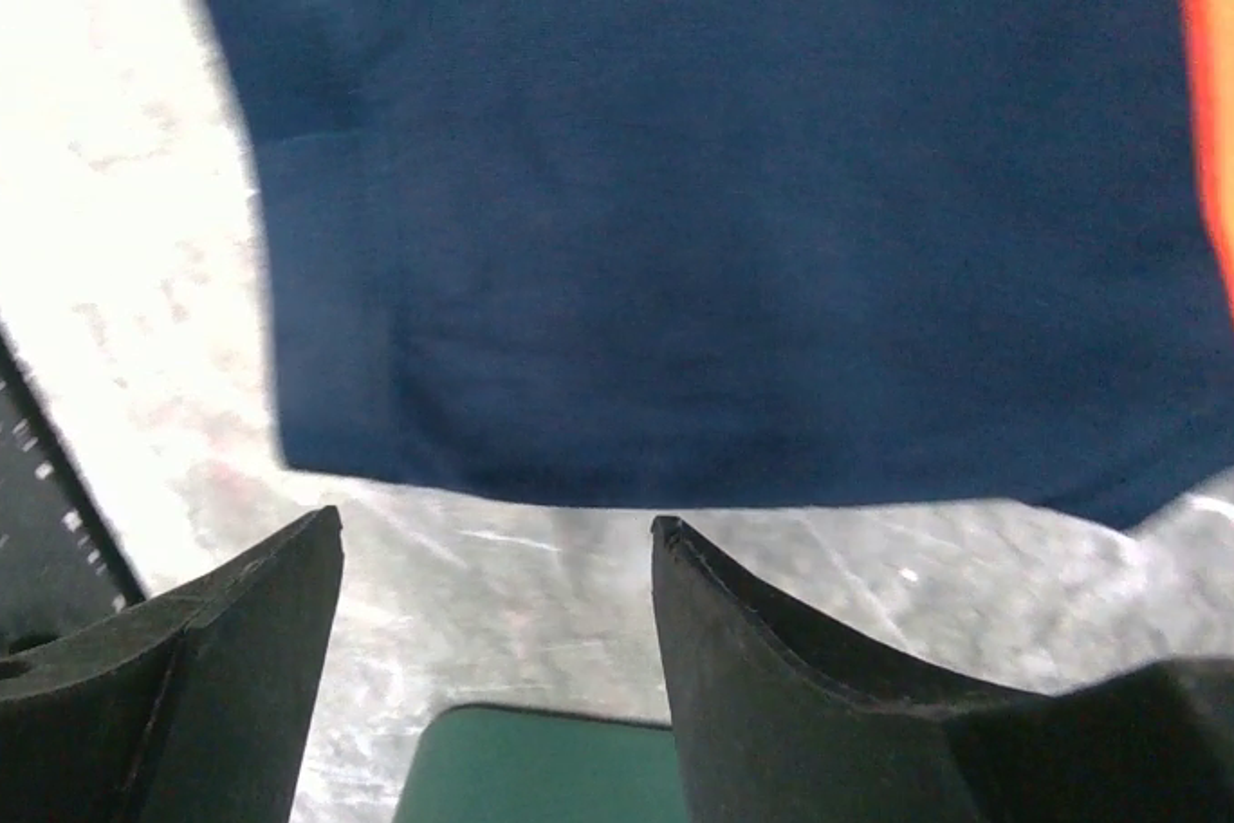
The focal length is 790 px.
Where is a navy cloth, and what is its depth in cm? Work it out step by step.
Position in the image: (722, 253)
Endpoints: (271, 263), (1216, 263)
Size in the image = 1216 - 271 = 945 px
Real size ≈ 20.3 cm
Distance = focal length · real size / size in the image = 790 · 20.3 / 945 = 17.0 cm
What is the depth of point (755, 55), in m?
0.15
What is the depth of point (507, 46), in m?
0.15
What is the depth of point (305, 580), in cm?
12.4
